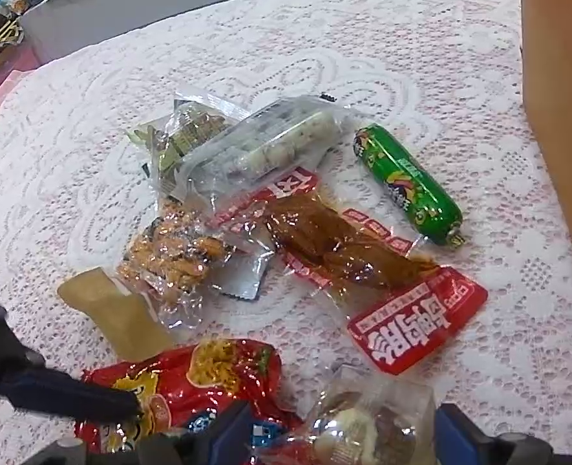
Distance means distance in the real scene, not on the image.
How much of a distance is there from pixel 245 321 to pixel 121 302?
0.064m

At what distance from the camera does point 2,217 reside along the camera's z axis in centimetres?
39.7

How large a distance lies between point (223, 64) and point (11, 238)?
23.5 cm

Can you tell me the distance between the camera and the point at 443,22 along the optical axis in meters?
0.355

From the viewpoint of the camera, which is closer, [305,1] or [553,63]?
[553,63]

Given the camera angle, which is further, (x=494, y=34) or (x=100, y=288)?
(x=494, y=34)

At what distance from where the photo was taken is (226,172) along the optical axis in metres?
0.248

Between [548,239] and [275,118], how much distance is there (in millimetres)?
163

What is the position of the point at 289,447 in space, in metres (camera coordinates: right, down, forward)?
(0.000, 0.061, 0.129)

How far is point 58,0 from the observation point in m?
1.741

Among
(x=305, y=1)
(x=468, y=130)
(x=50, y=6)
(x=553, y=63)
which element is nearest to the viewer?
(x=553, y=63)

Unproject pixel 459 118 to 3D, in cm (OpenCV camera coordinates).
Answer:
(10.2, -7.1, 27.5)

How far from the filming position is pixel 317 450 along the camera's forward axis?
122 mm

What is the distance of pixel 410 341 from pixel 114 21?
6.685 feet

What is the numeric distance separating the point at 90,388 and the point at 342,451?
0.105 meters

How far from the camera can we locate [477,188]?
23.7 cm

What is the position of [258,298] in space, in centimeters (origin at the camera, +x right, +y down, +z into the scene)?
(-1.4, 3.2, 23.9)

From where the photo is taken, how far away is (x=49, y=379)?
0.155 m

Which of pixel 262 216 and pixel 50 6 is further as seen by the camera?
pixel 50 6

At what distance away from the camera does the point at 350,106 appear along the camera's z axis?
31.4 centimetres

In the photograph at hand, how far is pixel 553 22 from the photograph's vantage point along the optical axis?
0.169 metres

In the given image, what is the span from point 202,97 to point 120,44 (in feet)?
0.862

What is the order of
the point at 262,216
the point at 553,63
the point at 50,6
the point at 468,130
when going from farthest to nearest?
the point at 50,6
the point at 468,130
the point at 262,216
the point at 553,63
